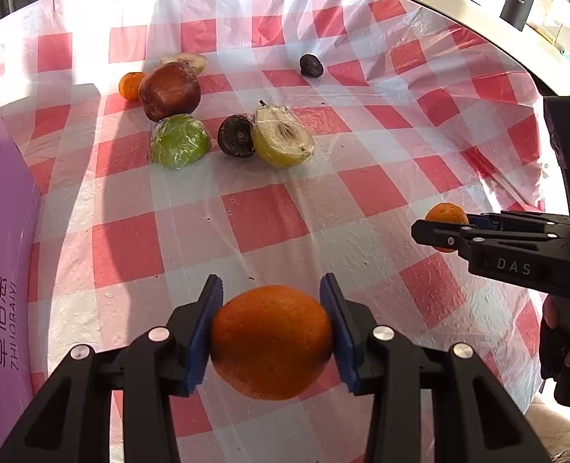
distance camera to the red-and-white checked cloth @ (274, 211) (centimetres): 22.5
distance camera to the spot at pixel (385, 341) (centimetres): 7.6
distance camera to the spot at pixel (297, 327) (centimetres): 8.6
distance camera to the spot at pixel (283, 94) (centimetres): 32.9
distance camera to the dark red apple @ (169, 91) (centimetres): 21.9
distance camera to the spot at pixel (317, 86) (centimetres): 35.9
